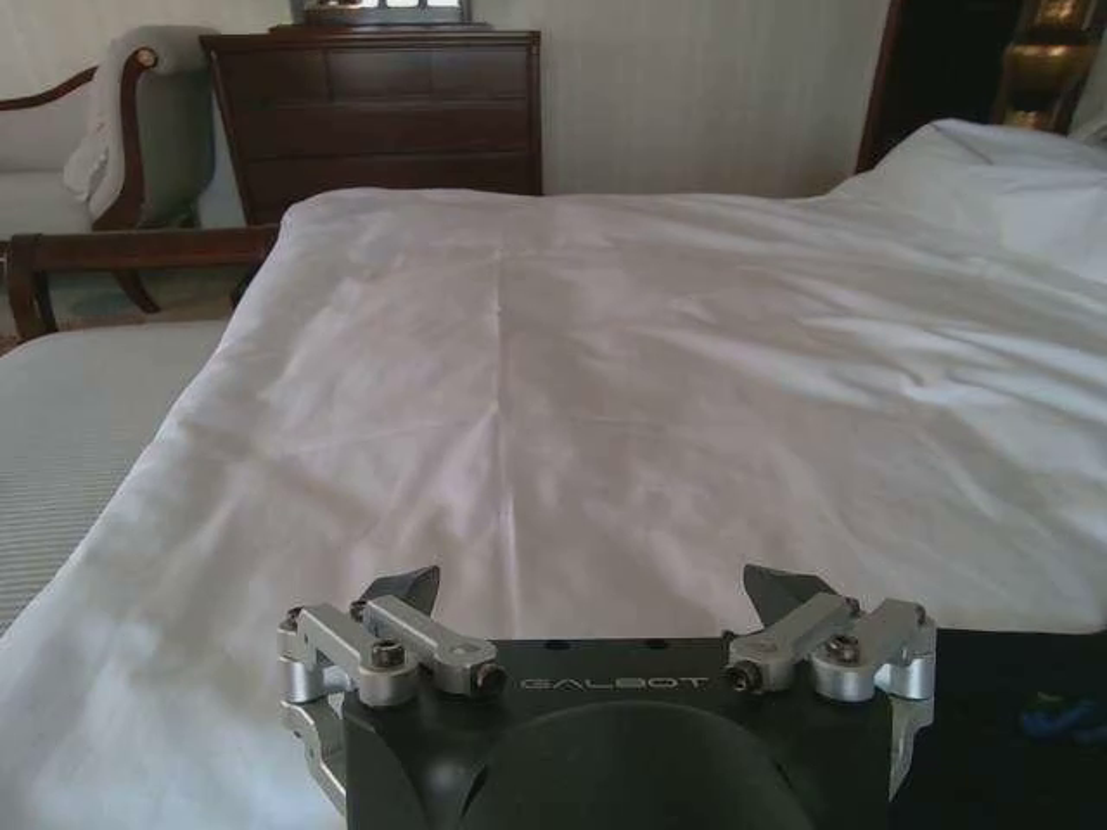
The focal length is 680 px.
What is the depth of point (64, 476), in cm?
78.5
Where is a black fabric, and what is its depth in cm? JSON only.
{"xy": [981, 773], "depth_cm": 29.6}
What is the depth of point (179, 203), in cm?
252.5
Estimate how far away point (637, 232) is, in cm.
101.0
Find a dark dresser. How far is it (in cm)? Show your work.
Pixel: (332, 108)
Opposite edges: (227, 130), (538, 97)
Apparent span = sqrt((538 - 227)^2 + (130 - 97)^2) = 313 px
Actual span ≈ 111.2 cm
Distance = focal length * actual span / apparent span = 680 * 111.2 / 313 = 241.6 cm
